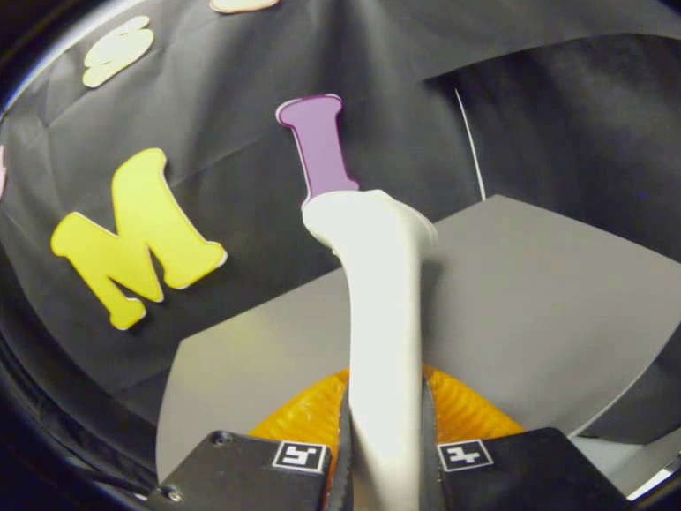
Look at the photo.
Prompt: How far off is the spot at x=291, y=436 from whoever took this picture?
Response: About 8.1 centimeters

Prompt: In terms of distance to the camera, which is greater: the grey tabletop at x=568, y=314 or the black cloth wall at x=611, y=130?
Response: The black cloth wall

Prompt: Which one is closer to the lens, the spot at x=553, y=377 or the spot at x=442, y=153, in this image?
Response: The spot at x=553, y=377

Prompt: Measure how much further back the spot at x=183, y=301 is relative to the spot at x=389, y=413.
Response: About 45.1 centimeters

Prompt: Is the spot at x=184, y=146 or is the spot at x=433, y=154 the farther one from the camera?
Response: The spot at x=433, y=154

